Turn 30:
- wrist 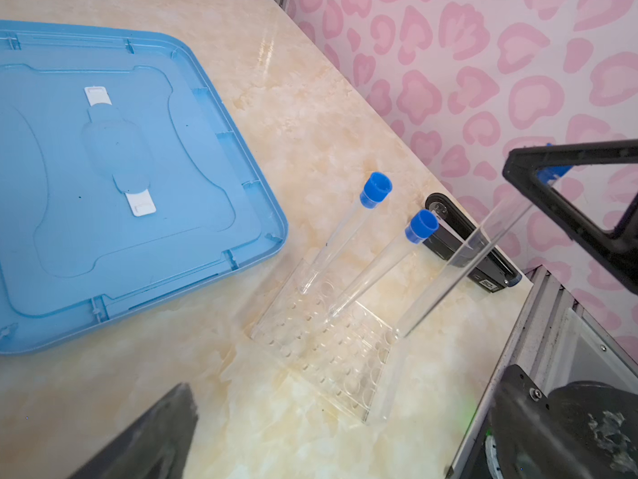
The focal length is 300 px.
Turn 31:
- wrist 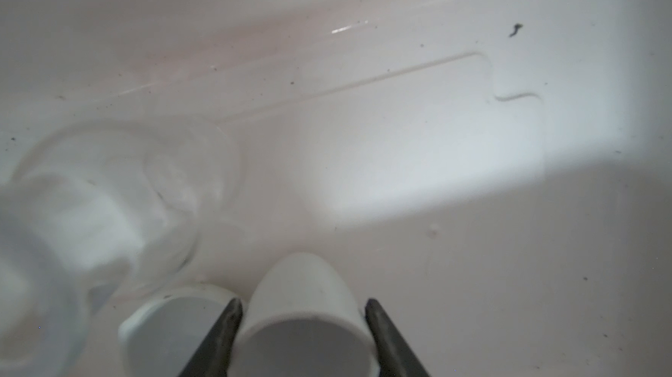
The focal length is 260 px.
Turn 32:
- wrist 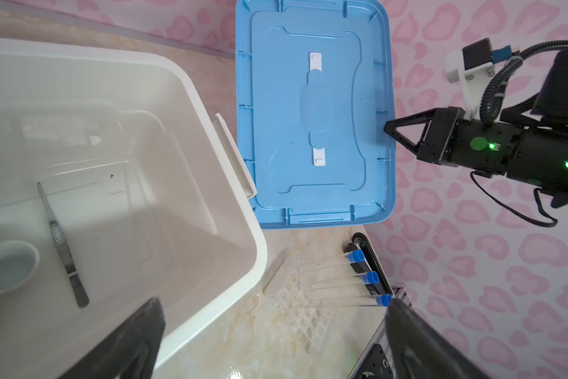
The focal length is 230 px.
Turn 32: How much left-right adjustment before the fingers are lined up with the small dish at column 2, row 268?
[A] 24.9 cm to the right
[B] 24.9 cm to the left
B
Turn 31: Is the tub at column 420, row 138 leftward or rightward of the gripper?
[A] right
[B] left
A
